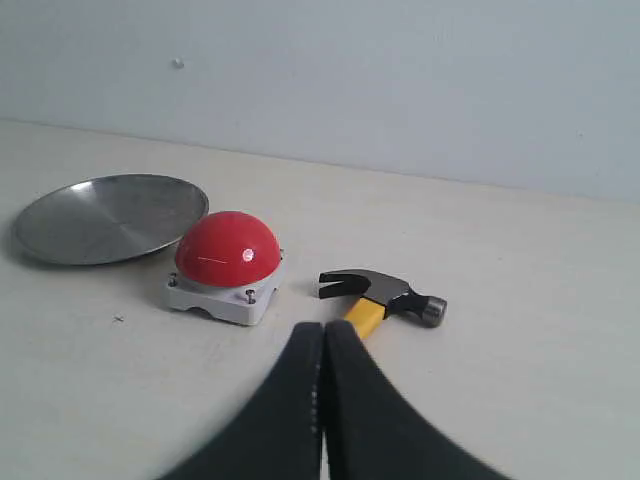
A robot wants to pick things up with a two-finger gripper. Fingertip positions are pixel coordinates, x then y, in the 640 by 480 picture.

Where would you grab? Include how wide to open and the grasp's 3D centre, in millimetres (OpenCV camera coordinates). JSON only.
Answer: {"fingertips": [[346, 305], [388, 347]], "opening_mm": 61, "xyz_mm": [40, 88, 417]}

